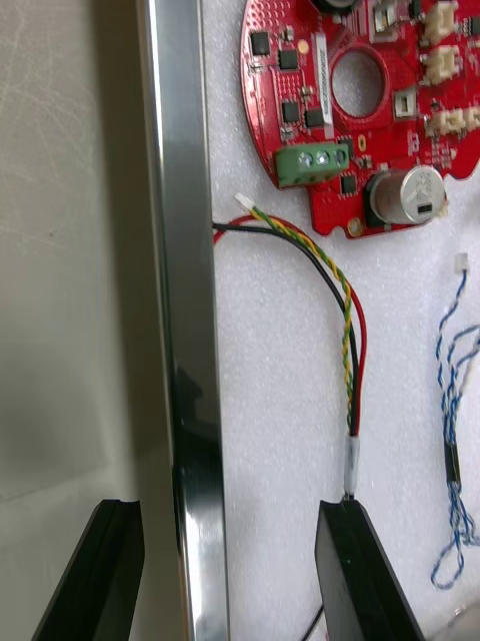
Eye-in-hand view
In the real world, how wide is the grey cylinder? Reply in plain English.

I'd estimate 0.016 metres.

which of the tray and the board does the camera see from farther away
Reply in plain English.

I think the board.

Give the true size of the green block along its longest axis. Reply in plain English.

About 0.020 metres.

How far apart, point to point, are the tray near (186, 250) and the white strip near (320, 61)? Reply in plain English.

My estimate is 0.073 metres.

